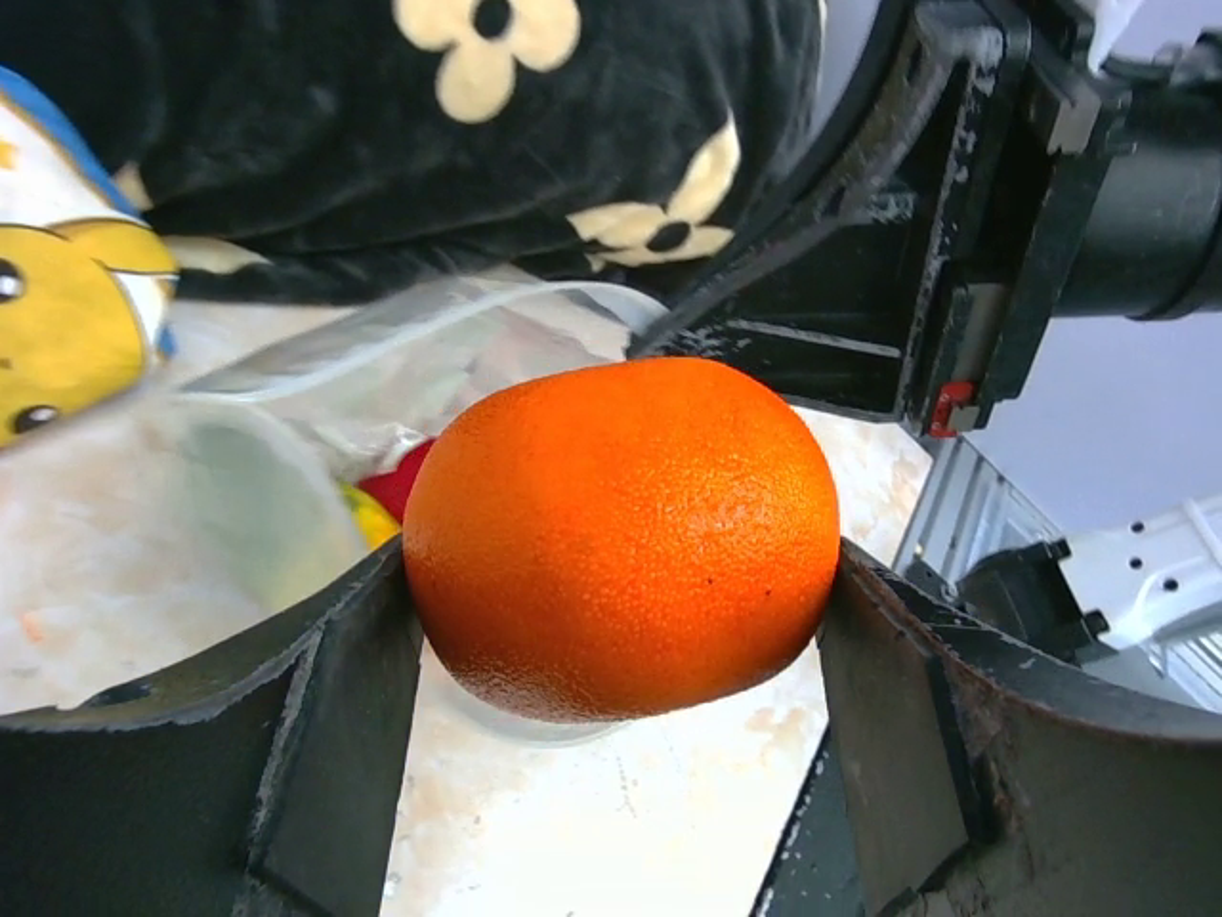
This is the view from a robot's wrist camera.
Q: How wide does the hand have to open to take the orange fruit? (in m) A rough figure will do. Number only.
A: 0.07
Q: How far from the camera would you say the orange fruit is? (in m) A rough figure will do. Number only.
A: 0.11
